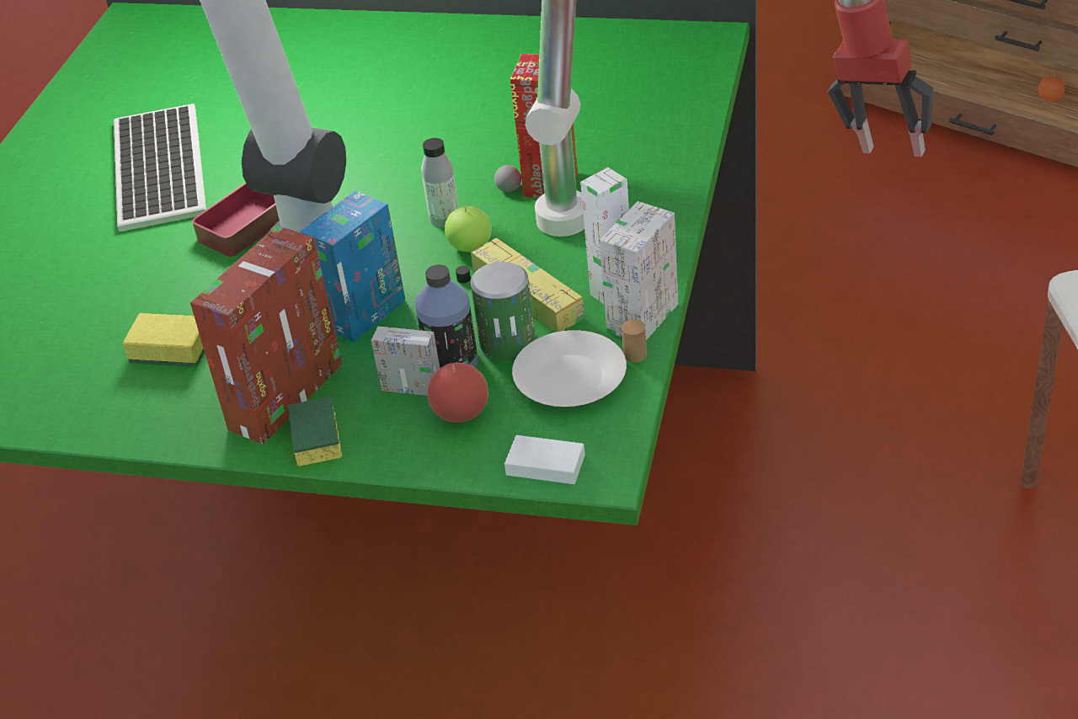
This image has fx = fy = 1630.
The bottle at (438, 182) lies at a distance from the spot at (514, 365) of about 0.35 metres.
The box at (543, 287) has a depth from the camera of 2.16 metres.
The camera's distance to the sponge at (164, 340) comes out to 2.15 metres.
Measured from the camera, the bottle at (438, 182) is 2.30 metres away.
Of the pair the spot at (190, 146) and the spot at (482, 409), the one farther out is the spot at (190, 146).
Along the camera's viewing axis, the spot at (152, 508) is 3.07 metres out.
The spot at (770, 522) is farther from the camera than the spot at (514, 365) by 0.83 metres.
